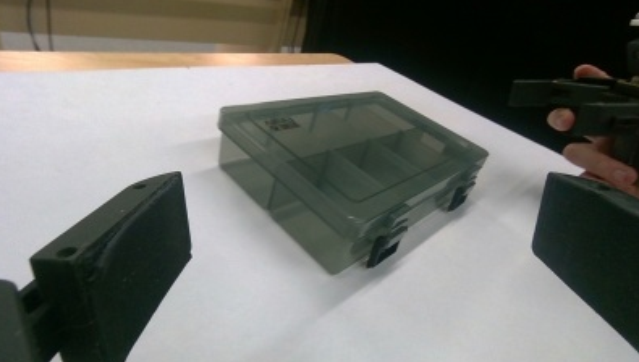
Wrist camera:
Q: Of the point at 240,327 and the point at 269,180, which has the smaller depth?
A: point at 240,327
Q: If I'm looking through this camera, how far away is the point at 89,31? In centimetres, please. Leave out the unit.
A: 131.2
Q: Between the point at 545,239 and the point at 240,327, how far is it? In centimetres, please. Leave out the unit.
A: 13.4
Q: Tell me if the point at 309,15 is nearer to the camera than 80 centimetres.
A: no
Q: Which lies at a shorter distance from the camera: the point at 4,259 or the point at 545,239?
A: point at 545,239
